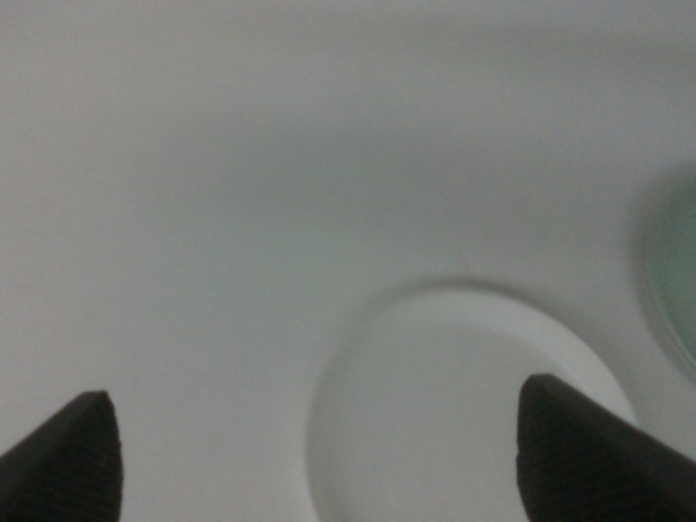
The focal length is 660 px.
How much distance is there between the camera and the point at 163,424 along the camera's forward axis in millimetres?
345

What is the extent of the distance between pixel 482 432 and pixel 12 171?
12.45 inches

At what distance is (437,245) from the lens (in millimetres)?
419

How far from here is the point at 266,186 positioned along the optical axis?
417mm

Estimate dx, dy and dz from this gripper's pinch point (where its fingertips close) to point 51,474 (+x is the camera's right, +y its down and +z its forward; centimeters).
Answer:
(-3.6, -0.2, -3.2)

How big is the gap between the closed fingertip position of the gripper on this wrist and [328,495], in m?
0.238

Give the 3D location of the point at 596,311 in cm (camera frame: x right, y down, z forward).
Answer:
(15.1, 3.1, 41.4)

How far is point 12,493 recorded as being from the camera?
0.080 m

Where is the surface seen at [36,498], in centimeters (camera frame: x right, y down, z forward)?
(-4.0, 3.1, 8.3)

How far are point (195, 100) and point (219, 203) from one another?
0.268 ft

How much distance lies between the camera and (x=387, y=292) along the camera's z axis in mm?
398

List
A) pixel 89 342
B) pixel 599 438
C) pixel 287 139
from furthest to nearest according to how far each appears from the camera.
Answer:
pixel 287 139 > pixel 89 342 > pixel 599 438

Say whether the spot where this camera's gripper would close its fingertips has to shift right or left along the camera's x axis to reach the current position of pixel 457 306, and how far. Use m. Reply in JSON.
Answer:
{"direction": "right", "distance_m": 0.070}

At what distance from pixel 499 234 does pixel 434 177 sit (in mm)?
56

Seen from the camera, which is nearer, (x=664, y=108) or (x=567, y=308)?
(x=567, y=308)

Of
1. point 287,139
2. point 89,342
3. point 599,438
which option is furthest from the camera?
point 287,139

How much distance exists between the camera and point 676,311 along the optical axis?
1.398 feet

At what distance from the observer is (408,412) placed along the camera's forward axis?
36.6 cm

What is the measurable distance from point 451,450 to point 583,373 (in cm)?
8.8

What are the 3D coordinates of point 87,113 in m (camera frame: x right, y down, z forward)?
(-0.169, -0.096, 0.417)

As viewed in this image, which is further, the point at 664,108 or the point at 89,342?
the point at 664,108

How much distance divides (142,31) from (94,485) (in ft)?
1.367

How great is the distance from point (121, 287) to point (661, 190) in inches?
14.27

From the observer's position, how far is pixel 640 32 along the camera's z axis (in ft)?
1.777

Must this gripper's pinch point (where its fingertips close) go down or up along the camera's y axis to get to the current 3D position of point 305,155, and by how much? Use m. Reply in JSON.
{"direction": "up", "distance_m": 0.101}

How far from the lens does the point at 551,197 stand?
1.476ft

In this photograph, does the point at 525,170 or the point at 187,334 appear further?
the point at 525,170
